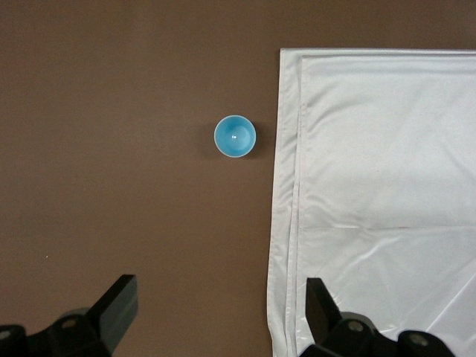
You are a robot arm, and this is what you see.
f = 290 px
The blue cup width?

80mm, roughly.

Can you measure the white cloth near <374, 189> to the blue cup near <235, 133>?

Around 313mm.

